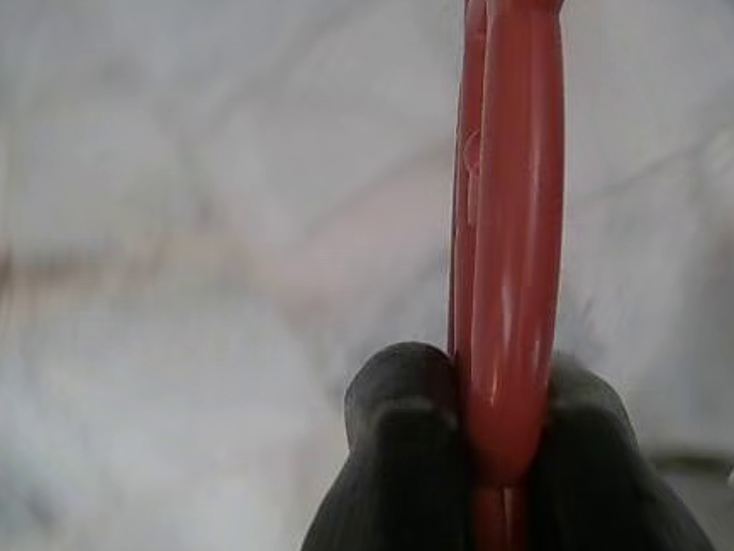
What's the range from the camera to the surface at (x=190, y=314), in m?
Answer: I'd say 0.690 metres.
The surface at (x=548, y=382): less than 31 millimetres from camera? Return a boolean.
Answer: false
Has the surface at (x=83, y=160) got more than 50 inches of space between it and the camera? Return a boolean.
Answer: false
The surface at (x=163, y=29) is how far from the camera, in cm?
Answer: 81.1 centimetres, roughly.
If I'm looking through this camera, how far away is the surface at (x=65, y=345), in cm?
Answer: Roughly 72.1 centimetres.
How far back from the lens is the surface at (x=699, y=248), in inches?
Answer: Roughly 24.1 inches from the viewpoint.
